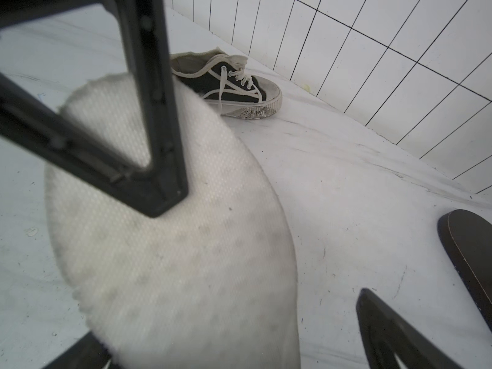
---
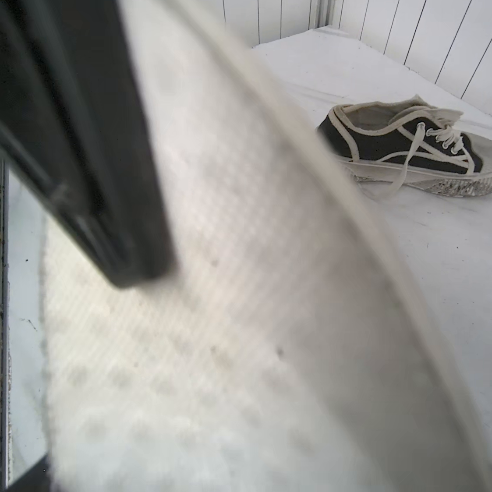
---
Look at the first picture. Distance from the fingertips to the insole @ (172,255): 1.8 in.
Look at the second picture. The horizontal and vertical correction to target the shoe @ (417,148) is 7.0 in right and 0.5 in up.
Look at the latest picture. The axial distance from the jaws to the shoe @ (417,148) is 11.0 in.
